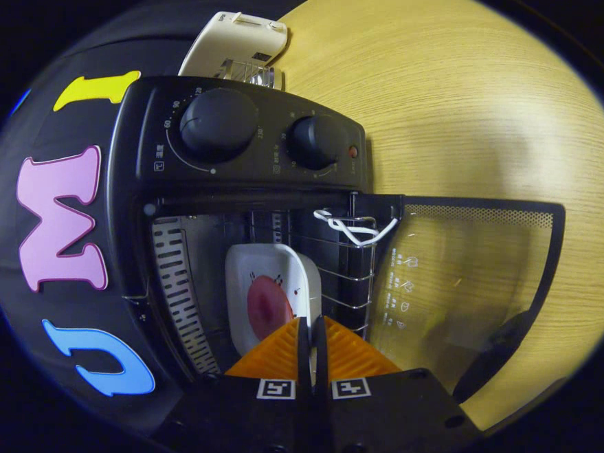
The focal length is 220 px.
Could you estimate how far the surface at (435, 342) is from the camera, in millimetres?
129 millimetres
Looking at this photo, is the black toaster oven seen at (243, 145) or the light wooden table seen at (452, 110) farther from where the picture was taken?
The light wooden table
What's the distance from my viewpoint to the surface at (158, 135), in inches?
2.8 inches
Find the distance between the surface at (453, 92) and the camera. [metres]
0.117 metres
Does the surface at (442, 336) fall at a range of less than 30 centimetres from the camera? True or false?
True
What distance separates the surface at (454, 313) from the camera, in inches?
4.9 inches
